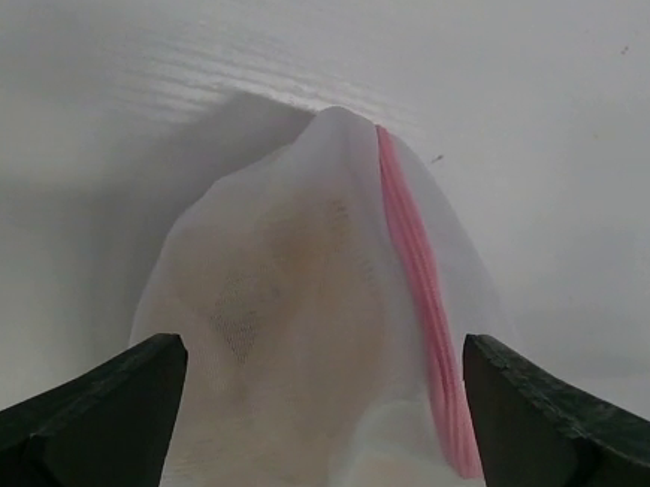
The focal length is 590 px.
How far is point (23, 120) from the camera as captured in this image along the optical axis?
207 mm

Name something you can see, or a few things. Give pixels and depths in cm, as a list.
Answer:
- bag (311, 287): 24.3 cm
- pale beige bra (266, 362): 24.4 cm

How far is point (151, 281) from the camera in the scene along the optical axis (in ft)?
0.77

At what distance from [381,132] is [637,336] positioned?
0.30 metres

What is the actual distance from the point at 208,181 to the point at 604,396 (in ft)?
1.16

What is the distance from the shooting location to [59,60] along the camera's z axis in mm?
208

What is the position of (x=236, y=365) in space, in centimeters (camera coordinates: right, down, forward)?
(-3.7, 5.1, 24.3)

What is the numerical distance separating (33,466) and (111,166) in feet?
0.53

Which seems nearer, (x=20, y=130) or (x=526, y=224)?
(x=20, y=130)

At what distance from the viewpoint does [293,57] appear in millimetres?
247

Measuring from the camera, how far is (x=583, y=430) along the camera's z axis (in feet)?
0.26

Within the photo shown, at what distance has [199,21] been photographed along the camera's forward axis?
8.90 inches

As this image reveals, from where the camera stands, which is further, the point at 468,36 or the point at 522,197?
the point at 522,197

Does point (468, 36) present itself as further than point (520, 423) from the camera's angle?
Yes

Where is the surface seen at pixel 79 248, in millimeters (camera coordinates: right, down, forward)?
(-94, 2, 226)

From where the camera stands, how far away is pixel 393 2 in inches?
10.34

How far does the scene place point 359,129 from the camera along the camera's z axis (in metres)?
0.26

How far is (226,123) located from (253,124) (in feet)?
0.04
